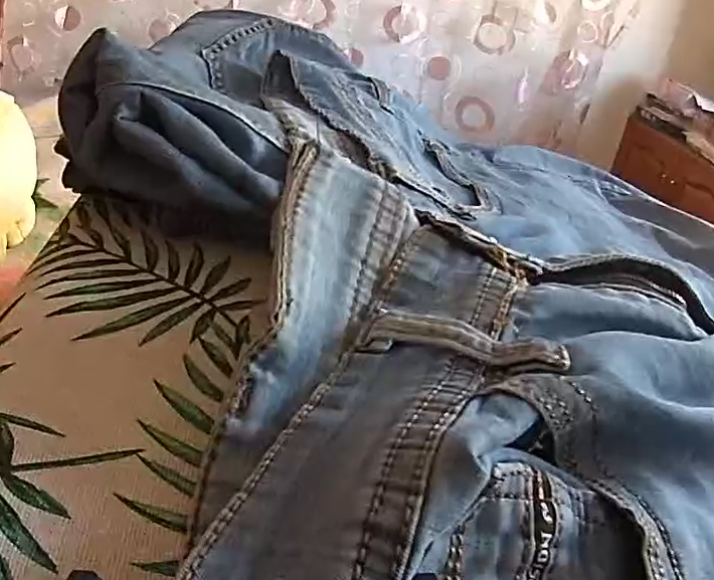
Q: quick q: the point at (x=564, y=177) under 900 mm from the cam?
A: yep
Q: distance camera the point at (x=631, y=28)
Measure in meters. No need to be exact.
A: Its depth is about 2.03 m.
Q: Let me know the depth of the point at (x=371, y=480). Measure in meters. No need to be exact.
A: Roughly 0.11 m from the viewpoint.
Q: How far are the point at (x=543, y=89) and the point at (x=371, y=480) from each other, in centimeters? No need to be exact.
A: Best guess: 224 cm.
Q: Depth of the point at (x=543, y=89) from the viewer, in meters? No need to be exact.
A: It's about 2.10 m away.
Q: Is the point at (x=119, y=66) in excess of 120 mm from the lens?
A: yep
